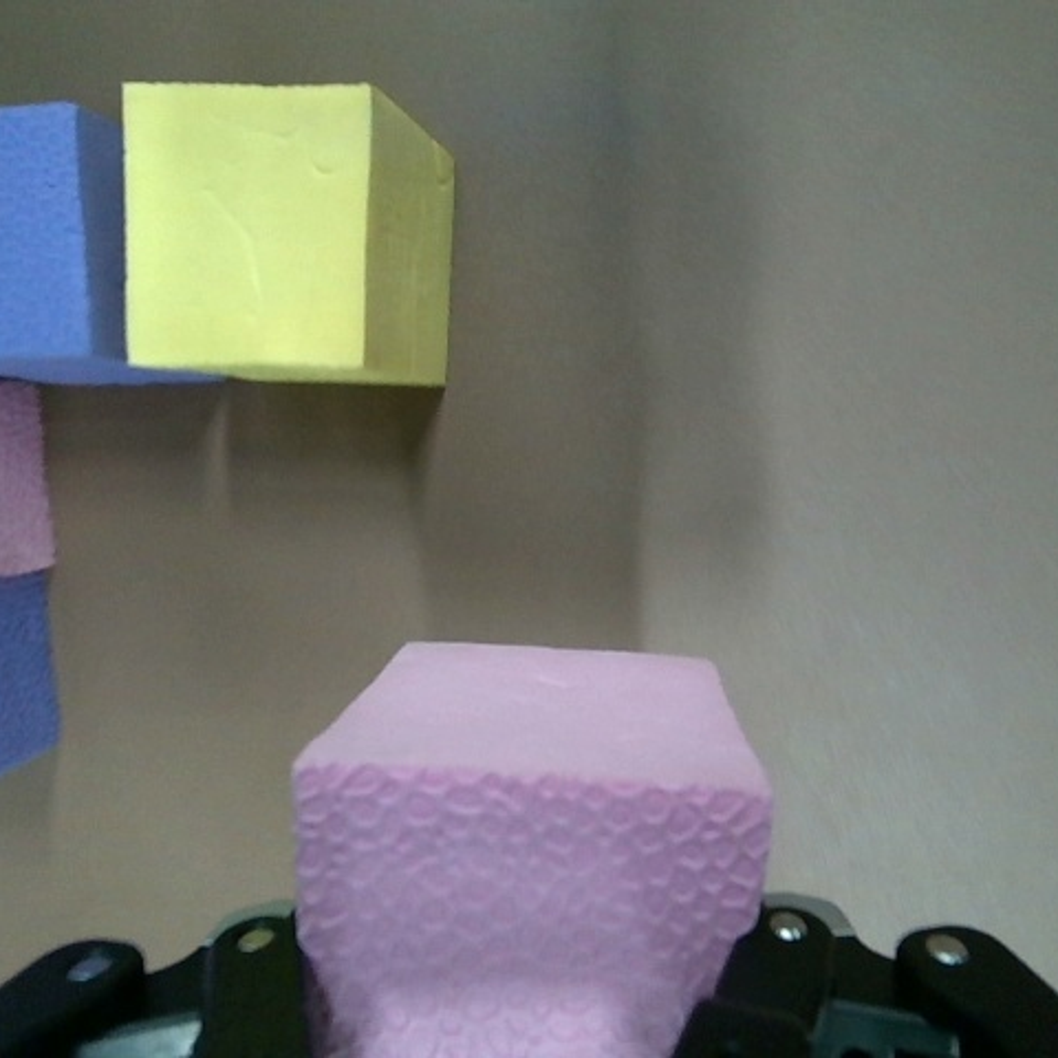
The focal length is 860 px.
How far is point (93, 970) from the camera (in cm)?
10.3
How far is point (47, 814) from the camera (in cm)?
28.5
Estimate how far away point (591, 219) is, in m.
0.241
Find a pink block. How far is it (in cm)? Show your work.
Location: (534, 827)
Opposite edges: (298, 850), (765, 850)
Apparent size = 765 - 298 = 467 px
True size ≈ 5.8 cm
Depth = focal length · true size / apparent size = 860 · 5.8 / 467 = 10.7 cm
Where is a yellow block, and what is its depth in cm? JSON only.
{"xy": [289, 210], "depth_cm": 19.1}
